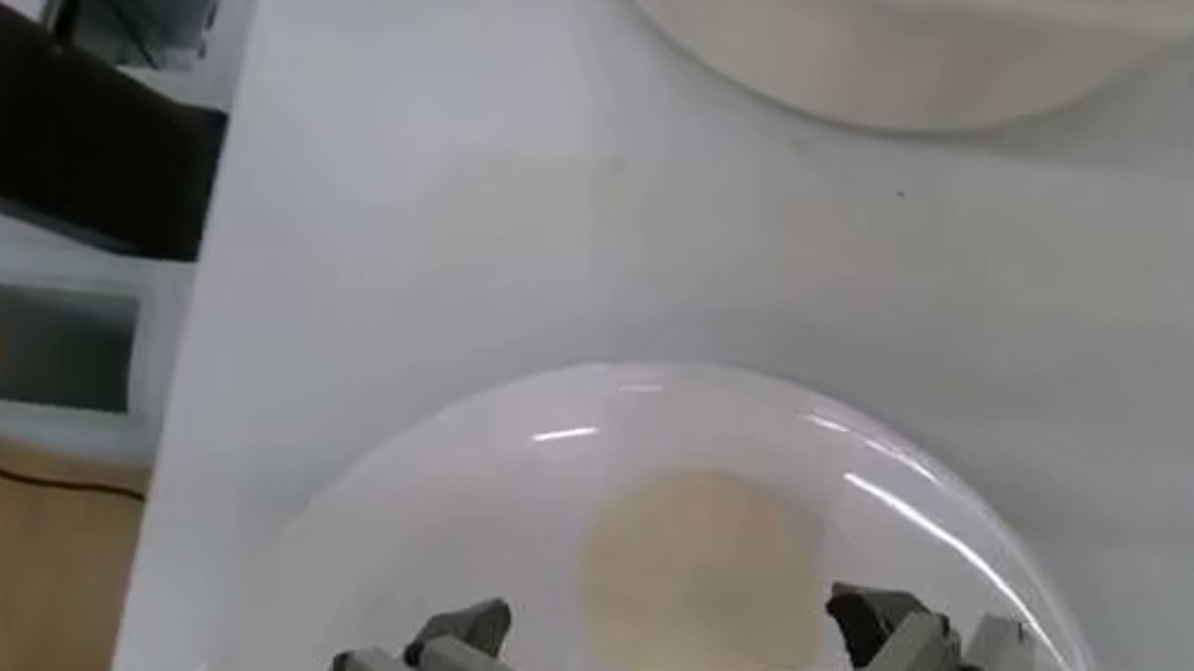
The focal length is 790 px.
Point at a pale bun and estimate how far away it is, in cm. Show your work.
Position in the image: (696, 571)
Edges: (580, 579), (820, 567)
Apparent span = √((820 − 580)² + (579 − 567)²) = 240 px
Physical span ≈ 8.5 cm
Distance = focal length × physical span ÷ apparent span = 790 × 8.5 ÷ 240 = 28.0 cm
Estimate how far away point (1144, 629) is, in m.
0.29
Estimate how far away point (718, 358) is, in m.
0.30
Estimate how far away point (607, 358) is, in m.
0.30
